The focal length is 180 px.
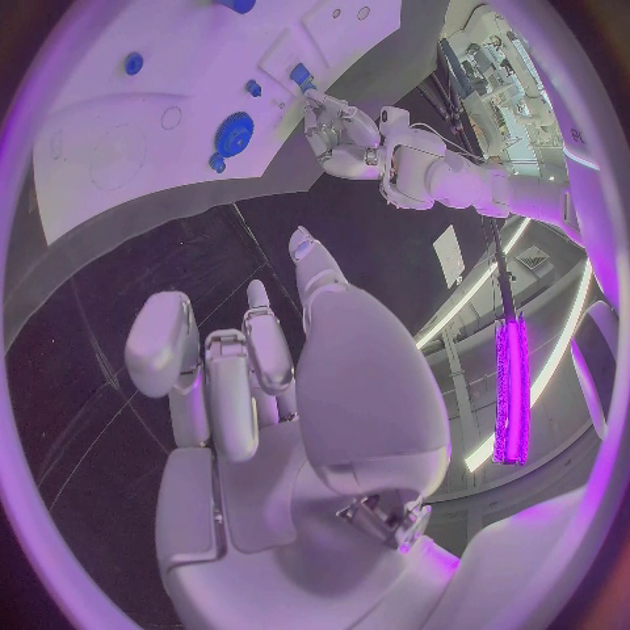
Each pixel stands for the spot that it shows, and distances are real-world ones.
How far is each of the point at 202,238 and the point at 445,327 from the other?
2992 millimetres

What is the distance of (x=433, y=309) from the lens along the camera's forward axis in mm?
1020

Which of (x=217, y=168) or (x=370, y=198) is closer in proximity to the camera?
(x=217, y=168)

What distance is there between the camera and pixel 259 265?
91.7cm

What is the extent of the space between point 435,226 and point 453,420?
2.121 m

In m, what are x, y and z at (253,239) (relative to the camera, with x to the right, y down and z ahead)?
(-0.297, -0.319, 0.895)

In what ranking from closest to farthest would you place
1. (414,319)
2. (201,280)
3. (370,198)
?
(201,280)
(370,198)
(414,319)

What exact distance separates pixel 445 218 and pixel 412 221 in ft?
0.854

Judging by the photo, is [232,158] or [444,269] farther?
[444,269]

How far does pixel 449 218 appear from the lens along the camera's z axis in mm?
854

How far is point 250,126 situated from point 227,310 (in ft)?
2.151

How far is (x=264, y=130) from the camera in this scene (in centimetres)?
23.2

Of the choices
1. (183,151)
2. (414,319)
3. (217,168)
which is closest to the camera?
(183,151)

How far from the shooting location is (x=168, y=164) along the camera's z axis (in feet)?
0.483

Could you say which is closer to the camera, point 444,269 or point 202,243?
point 202,243

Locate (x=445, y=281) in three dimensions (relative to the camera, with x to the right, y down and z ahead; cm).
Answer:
(90.4, -17.2, 97.1)

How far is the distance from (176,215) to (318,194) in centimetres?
73.6

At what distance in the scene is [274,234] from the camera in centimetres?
89.2

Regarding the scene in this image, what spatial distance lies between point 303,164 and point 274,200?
1.296ft

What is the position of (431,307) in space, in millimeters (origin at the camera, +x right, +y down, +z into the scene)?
(808, -33, 1019)

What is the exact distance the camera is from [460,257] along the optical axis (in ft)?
3.043

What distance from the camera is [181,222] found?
62.8 centimetres

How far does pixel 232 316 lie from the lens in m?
0.759
